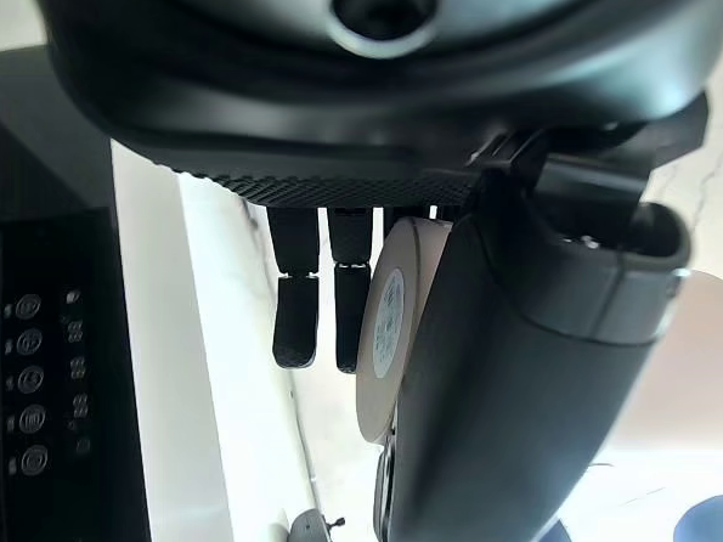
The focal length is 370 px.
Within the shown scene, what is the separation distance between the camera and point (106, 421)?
9.16 inches

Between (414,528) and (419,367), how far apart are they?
34 millimetres

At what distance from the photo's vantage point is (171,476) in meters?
0.201

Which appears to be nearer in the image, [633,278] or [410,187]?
[633,278]

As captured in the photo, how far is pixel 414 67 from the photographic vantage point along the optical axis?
46mm

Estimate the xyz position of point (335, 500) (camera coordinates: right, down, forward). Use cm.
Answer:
(-4.5, 41.4, 66.3)

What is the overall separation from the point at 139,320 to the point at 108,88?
20.9cm

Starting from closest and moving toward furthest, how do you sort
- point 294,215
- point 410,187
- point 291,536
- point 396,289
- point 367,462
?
point 410,187, point 396,289, point 294,215, point 291,536, point 367,462

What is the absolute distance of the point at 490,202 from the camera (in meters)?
0.057

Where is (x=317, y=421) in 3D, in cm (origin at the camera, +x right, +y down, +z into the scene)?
(-8.3, 28.8, 70.6)

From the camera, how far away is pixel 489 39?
4.3cm

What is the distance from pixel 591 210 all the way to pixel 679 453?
10.7 cm

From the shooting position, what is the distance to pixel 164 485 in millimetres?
199

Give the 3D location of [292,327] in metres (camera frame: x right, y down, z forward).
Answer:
(-0.029, 0.024, 0.157)

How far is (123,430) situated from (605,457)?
25.4 cm

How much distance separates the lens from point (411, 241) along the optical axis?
0.106 m

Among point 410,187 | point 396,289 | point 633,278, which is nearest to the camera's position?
point 633,278

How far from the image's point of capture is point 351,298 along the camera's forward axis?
0.155m

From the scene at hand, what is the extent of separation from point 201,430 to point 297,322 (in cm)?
10.8

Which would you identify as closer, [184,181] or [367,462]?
[184,181]

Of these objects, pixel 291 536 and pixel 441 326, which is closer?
pixel 441 326

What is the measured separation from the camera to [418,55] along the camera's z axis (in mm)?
45
